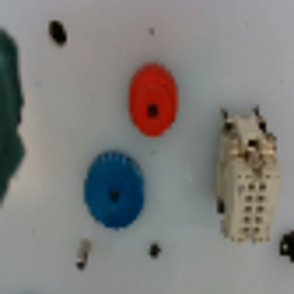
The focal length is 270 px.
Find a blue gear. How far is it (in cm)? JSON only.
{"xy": [110, 187], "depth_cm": 25.9}
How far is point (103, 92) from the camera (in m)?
0.25
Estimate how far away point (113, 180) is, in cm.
25.6
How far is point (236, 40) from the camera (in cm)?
23.1
